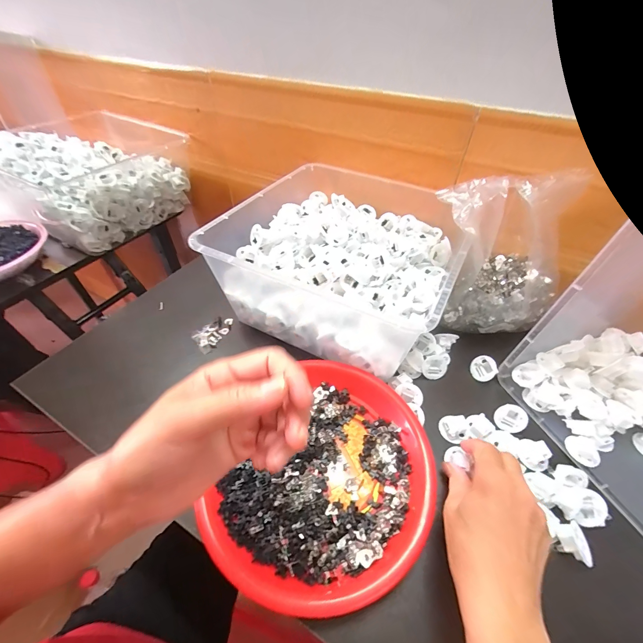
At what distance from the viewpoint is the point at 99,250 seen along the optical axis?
1.892 feet

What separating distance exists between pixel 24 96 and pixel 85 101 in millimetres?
232

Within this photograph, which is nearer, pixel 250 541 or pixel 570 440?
pixel 250 541

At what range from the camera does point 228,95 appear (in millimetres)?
540

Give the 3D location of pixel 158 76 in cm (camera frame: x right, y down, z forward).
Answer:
(-28.4, -42.6, 54.2)

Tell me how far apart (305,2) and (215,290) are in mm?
450

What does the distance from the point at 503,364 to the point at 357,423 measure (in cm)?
20.6

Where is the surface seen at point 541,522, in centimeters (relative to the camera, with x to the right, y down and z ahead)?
(16.7, 15.2, 23.6)

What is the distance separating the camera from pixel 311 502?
29.5 centimetres

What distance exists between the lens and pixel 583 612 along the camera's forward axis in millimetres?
349

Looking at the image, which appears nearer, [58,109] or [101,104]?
[101,104]

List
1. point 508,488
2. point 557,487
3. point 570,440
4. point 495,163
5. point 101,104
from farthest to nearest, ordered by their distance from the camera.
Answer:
1. point 101,104
2. point 495,163
3. point 570,440
4. point 557,487
5. point 508,488

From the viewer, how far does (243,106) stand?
54.8cm

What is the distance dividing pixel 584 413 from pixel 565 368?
0.05 metres

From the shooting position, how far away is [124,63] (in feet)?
1.87

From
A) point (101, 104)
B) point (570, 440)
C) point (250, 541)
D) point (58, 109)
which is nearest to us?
point (250, 541)

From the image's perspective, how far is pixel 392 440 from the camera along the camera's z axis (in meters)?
0.34

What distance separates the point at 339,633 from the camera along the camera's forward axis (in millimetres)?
246

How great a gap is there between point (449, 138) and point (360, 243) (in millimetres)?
187

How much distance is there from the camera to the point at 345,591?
24.9 centimetres

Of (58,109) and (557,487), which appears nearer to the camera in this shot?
(557,487)

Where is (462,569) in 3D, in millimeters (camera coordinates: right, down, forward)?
(100, 177, 222)

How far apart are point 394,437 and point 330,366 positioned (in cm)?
11.2
